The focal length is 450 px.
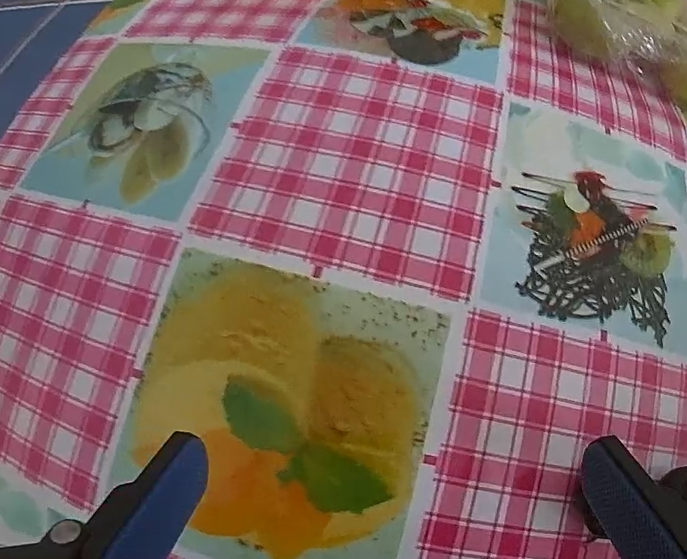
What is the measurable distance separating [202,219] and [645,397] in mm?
211

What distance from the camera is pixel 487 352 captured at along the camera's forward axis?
170 mm

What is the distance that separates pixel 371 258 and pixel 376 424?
0.067 metres

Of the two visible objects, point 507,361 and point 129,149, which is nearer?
point 507,361

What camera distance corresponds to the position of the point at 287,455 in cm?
15.6

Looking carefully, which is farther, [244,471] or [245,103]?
[245,103]

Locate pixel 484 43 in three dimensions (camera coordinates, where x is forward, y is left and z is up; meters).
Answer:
(0.239, -0.082, 0.145)

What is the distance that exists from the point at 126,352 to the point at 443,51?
22.7 centimetres

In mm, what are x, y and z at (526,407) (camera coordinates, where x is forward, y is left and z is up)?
(161, -71, -50)

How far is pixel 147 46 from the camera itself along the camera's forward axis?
9.59 inches

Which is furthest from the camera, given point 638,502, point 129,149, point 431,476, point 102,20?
point 102,20

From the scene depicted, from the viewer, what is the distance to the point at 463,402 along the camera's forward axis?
0.163 meters

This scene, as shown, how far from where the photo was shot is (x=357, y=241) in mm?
189

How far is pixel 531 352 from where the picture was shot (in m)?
0.169

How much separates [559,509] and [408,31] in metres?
0.262

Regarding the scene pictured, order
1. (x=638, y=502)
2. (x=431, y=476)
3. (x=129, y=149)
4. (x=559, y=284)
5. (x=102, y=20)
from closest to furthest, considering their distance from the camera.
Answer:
(x=638, y=502), (x=431, y=476), (x=559, y=284), (x=129, y=149), (x=102, y=20)

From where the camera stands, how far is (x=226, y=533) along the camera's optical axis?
14.4 centimetres

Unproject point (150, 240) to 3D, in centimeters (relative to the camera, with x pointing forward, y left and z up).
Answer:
(19.0, 8.7, 1.8)

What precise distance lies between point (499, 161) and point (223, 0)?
21.9 cm

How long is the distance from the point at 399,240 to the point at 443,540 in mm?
121

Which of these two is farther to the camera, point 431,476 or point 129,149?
point 129,149

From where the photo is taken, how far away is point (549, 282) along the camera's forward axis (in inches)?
7.13

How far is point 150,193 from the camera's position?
0.200 m
